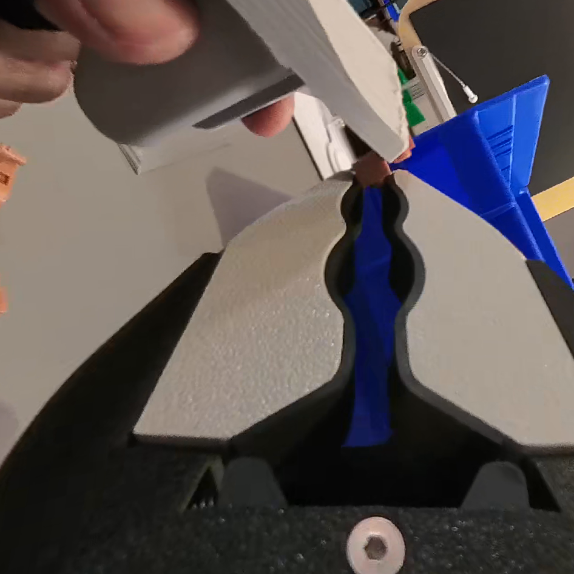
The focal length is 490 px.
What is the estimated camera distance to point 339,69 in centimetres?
9.1

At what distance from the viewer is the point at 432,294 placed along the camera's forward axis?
0.085 meters

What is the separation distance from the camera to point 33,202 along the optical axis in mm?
225

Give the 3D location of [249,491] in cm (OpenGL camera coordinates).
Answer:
(-0.3, -2.3, -6.4)

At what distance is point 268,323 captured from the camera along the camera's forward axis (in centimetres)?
8.4

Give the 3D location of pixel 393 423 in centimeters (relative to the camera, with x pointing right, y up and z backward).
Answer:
(1.9, -2.2, -8.3)

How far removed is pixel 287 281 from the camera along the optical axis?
9.1 cm

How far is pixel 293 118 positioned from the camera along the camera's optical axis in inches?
21.25

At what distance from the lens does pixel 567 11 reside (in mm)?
535

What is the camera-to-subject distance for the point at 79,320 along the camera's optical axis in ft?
0.737

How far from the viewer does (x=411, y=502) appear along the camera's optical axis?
25.1 centimetres

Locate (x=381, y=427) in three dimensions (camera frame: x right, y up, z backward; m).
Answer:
(0.060, -0.078, -0.292)
